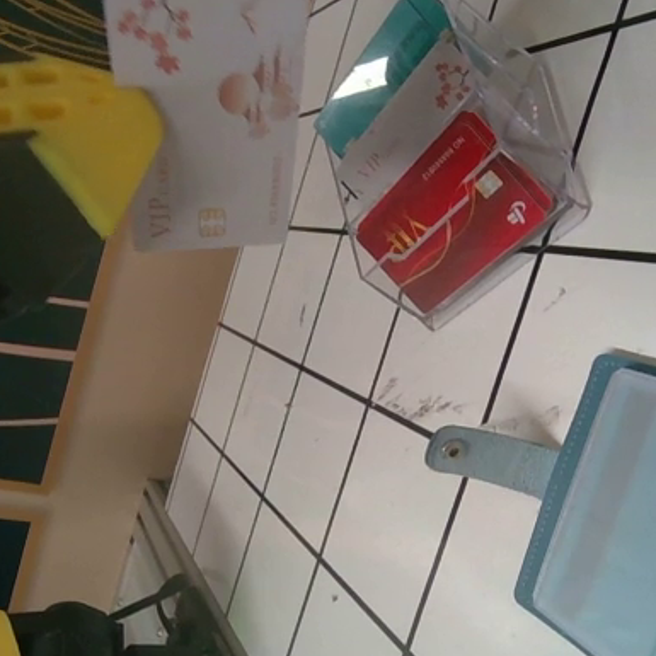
If x-coordinates increased from the right edge toward the left edge, would the white blossom card at (213,113) have a lower x-coordinate than the teal card at (377,87)?
Answer:
No.
If the wrist camera rolled 180 degrees about its lens axis, on which side of the teal card at (377,87) would the white blossom card at (213,113) appear, left or right?
Answer:
Right.
Compared with the white blossom card at (213,113), does the teal card at (377,87) need the focus ring turned more toward infinity?
Answer:
Yes.
Would the red card at (450,189) mostly fit inside a crop of the image's left half?
Answer:
No.
Printing this photo line by line beginning at the top, would the red card at (450,189) start printing earlier than the teal card at (377,87)?
Answer:
No.
If the camera moved only as far as the white blossom card at (213,113) is away, would it still fall short of the red card at (450,189)?
Answer:
Yes.
